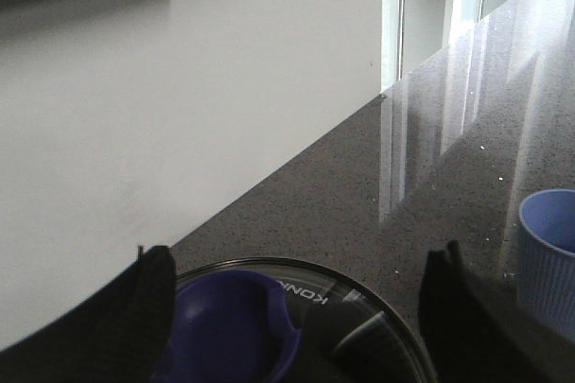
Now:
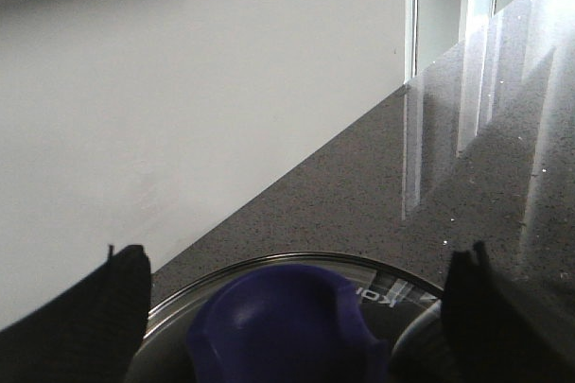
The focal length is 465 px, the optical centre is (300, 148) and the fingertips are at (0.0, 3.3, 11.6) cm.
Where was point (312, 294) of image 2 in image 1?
[250, 294]
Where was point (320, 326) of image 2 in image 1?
[253, 320]
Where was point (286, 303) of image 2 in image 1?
[229, 301]
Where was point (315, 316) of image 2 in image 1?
[250, 312]
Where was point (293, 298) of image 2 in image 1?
[235, 297]
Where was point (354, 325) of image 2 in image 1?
[279, 319]
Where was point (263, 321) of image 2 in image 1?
[208, 316]
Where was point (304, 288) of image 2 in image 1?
[243, 290]
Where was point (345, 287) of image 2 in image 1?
[276, 289]
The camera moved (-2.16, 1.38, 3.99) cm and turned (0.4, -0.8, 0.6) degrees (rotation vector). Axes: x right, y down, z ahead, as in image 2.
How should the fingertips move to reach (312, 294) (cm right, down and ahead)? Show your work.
Same point in image 1: (250, 294)
Lens distortion: small
With the camera's turn undone = (250, 294) rotated by (-0.4, 0.8, -0.6) degrees = (258, 298)
Disparity in x = 258 - 312 = -54 px
Pixels from centre = 258 - 300 = -42 px
Depth = (focal length * move right - pixels from centre * move ahead) / disparity = (465 * (-2.16) - (-42) * 3.99) / (-54) = (-1004.4 - (-167.58)) / (-54) = -836.82 / (-54) = 15.5 cm
Right of the camera = (x - centre x) * depth / focal length = (312 - 300) * 15.5 / 465 = 0.4 cm
Down from the camera = (y - centre y) * depth / focal length = (294 - 148) * 15.5 / 465 = 4.9 cm
From the fingertips = (right, down, depth) - fingertips = (0.4, 4.9, 15.5) - (0.0, 3.3, 11.6) = (0.4, 1.6, 3.9) cm
Between the fingers? no
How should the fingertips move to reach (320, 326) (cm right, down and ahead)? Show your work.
Same point in image 1: (253, 320)
Lens distortion: small
With the camera's turn undone = (253, 320) rotated by (-0.4, 0.8, -0.6) degrees = (261, 324)
Disparity in x = 261 - 320 = -59 px
Pixels from centre = 261 - 300 = -39 px
Depth = (focal length * move right - pixels from centre * move ahead) / disparity = (465 * (-2.16) - (-39) * 3.99) / (-59) = (-1004.4 - (-155.61)) / (-59) = -848.79 / (-59) = 14.4 cm
Right of the camera = (x - centre x) * depth / focal length = (320 - 300) * 14.4 / 465 = 0.6 cm
Down from the camera = (y - centre y) * depth / focal length = (326 - 148) * 14.4 / 465 = 5.5 cm
From the fingertips = (right, down, depth) - fingertips = (0.6, 5.5, 14.4) - (0.0, 3.3, 11.6) = (0.6, 2.2, 2.8) cm
Between the fingers? no
